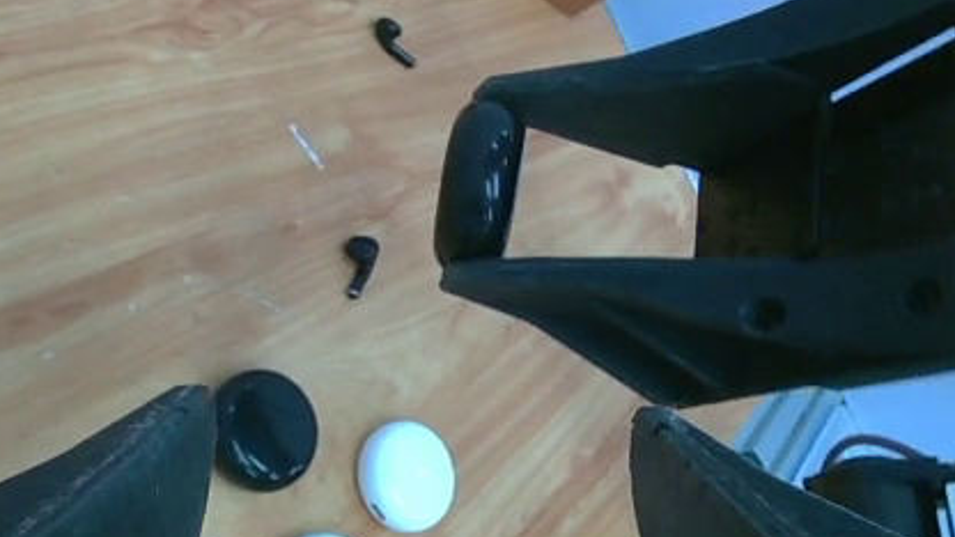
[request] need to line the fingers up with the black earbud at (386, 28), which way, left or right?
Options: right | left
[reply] left
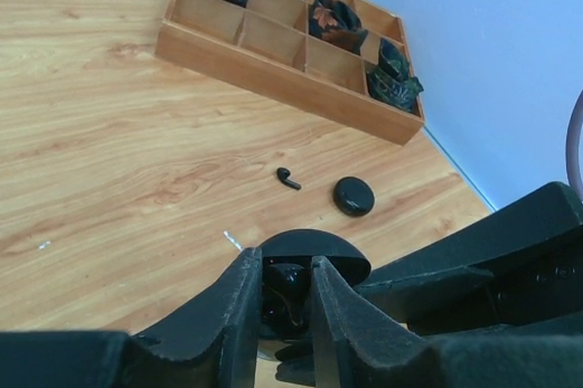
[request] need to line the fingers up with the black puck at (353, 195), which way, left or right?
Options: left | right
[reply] right
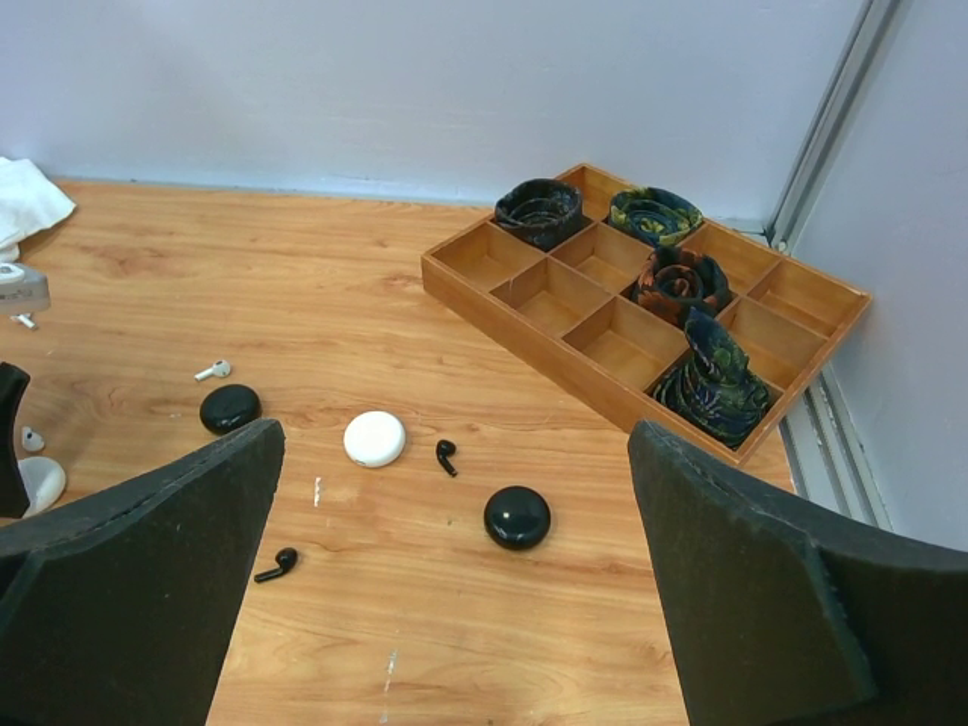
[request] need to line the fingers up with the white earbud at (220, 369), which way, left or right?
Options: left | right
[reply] left
